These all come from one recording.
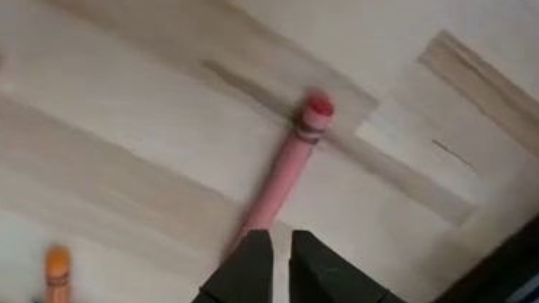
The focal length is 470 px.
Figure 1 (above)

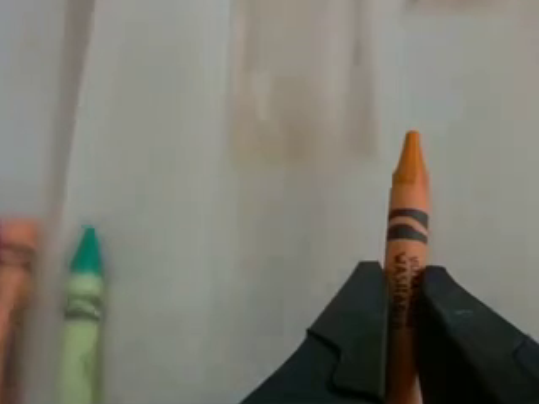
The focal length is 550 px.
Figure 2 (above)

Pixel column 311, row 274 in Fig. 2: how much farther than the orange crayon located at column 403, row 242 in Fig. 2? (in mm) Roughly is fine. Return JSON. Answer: {"result_mm": 40}
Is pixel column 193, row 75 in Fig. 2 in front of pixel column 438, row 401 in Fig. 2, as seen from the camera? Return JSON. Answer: {"result": false}
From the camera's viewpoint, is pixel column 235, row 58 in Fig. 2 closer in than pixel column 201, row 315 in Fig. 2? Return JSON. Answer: {"result": false}
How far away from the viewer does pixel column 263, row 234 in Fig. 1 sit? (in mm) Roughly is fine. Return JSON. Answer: {"result_mm": 102}
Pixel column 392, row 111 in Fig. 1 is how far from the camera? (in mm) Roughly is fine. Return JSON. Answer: {"result_mm": 160}
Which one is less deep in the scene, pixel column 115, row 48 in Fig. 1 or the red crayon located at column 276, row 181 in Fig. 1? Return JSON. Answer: {"result": "pixel column 115, row 48 in Fig. 1"}
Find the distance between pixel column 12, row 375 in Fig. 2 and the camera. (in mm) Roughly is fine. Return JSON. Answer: {"result_mm": 144}
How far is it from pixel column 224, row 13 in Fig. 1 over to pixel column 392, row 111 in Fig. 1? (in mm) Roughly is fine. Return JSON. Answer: {"result_mm": 65}
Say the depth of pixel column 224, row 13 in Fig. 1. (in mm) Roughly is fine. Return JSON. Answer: {"result_mm": 134}
